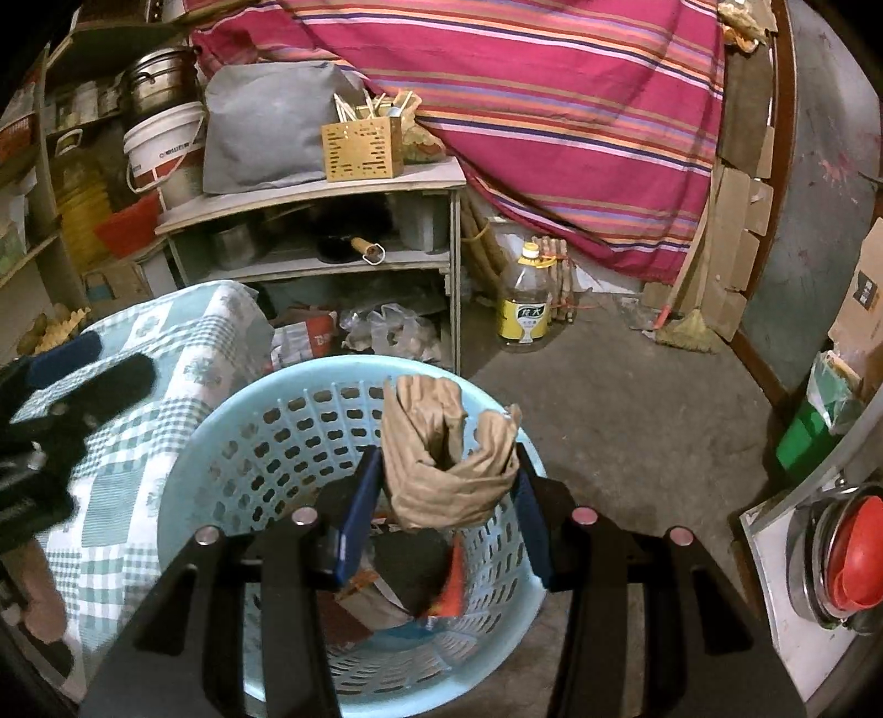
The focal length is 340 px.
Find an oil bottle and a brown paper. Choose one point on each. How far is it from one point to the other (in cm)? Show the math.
Oil bottle: at (522, 312), depth: about 95.6 cm
Brown paper: at (436, 489), depth: about 9.4 cm
Gap across the image: about 29.4 cm
Depth gap = 95.6 - 9.4 = 86.2 cm
Total distance = sqrt(gap across the image^2 + depth gap^2) = sqrt(29.4^2 + 86.2^2) = 91.1 cm
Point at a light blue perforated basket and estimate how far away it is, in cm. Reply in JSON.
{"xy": [296, 432], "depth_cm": 27.2}
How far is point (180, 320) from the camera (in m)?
0.355
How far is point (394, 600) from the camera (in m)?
0.261
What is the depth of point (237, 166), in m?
0.648
